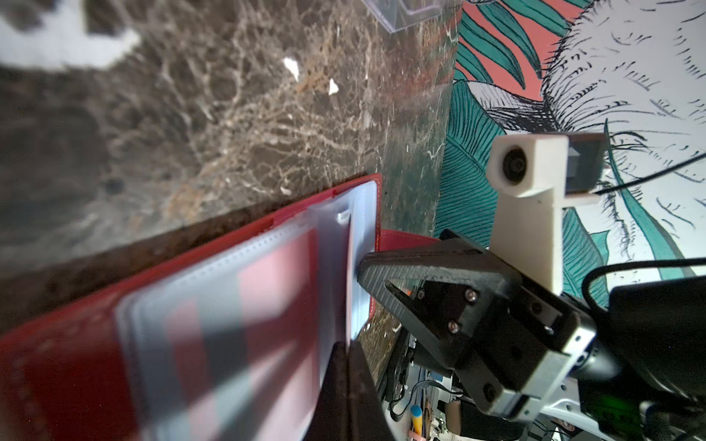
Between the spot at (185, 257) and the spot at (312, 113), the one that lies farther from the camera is the spot at (312, 113).
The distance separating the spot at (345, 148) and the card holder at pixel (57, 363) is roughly 0.113 m.
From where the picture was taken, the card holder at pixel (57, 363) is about 0.041 m away.
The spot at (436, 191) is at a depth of 0.500 m.
